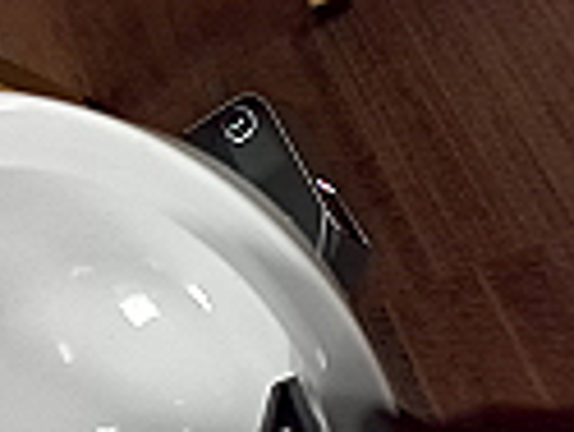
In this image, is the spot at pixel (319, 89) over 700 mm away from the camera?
yes
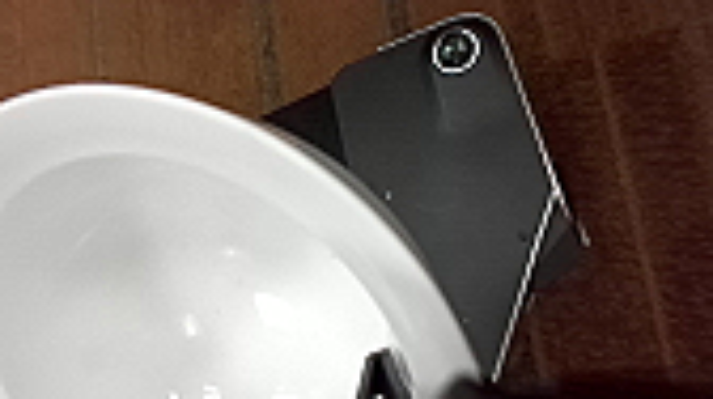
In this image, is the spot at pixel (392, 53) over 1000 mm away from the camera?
no
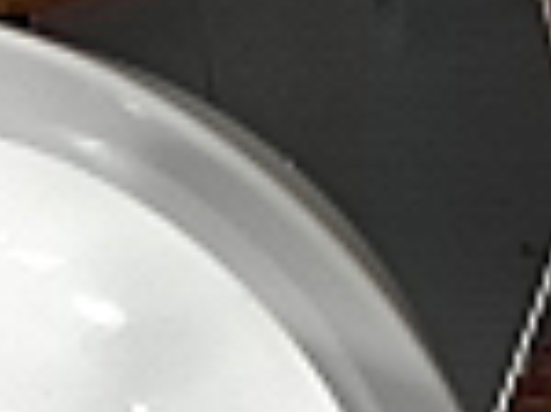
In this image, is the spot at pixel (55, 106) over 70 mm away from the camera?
yes
